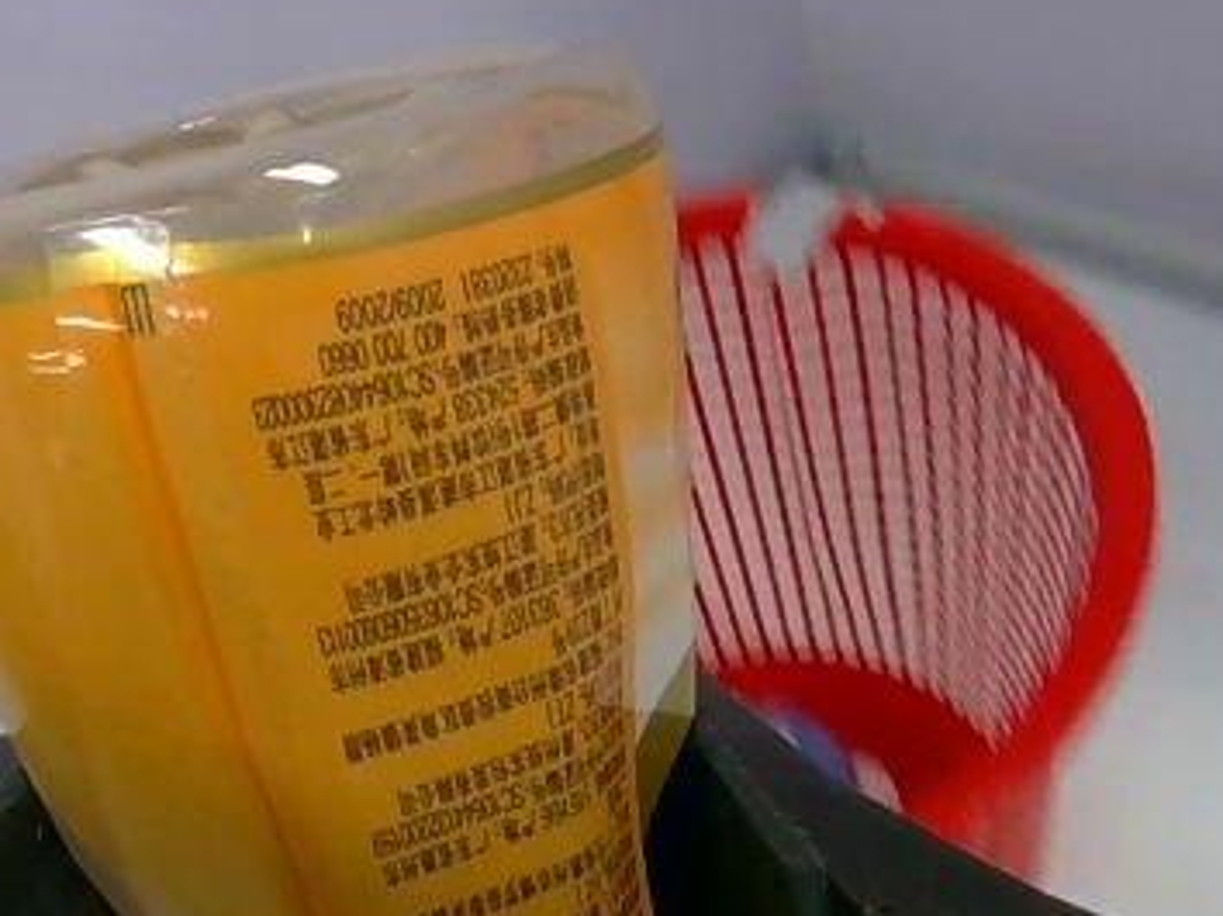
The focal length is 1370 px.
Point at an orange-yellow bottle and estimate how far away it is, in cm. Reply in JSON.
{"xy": [278, 395], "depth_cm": 8.9}
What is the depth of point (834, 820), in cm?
9.7
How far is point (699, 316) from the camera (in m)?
0.442
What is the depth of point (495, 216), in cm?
9.1
